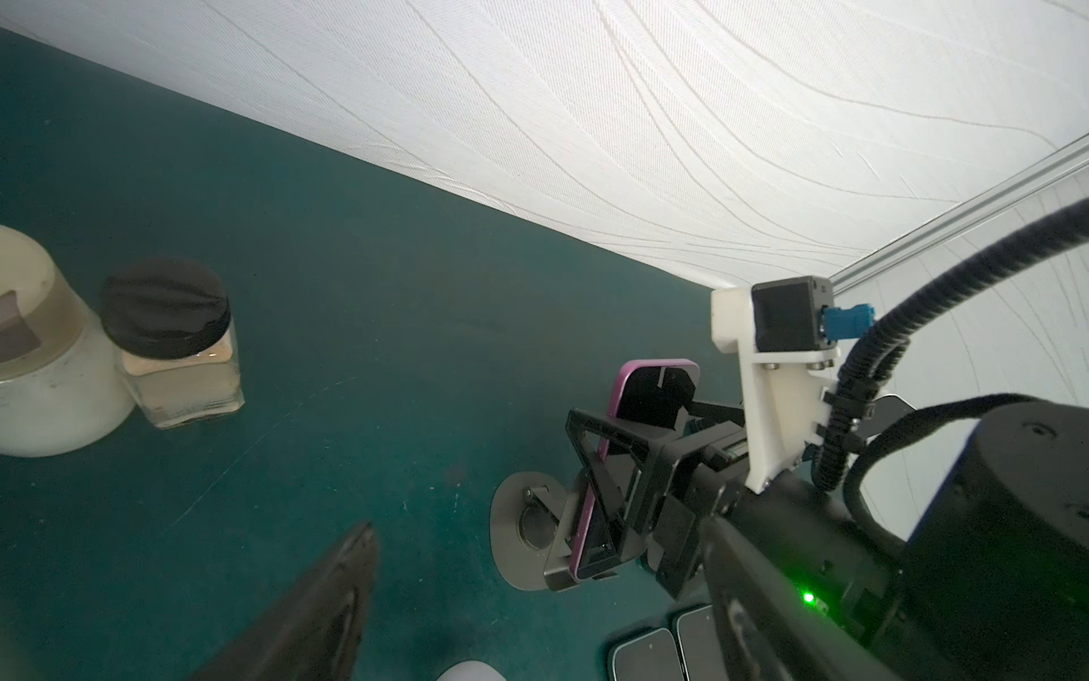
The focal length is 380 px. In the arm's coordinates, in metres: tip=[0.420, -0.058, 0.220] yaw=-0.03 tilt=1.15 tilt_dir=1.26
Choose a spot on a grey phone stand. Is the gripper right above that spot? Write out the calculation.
Grey phone stand: at (518, 534)
Going straight down, the gripper lands at: (361, 585)
Offset right in the picture ≈ 0.111 m
Offset up in the picture ≈ 0.033 m
Picture right, in the arm's axes = (cos(yaw), sin(yaw)) = (cos(-0.03), sin(-0.03)) = (1.000, -0.030)
Picture up, in the arm's axes = (-sin(yaw), cos(yaw)) = (0.030, 1.000)
Move = offset right · picture right + offset up · picture up = 0.111 · (1.000, -0.030) + 0.033 · (0.030, 1.000) = (0.112, 0.030) m
New position = tip + move = (0.420, -0.058) + (0.112, 0.030) = (0.532, -0.028) m
Length of the move = √(0.112² + 0.030²) = 0.116 m
Lined up (within 0.02 m)? 0.116 ≥ 0.02, so no
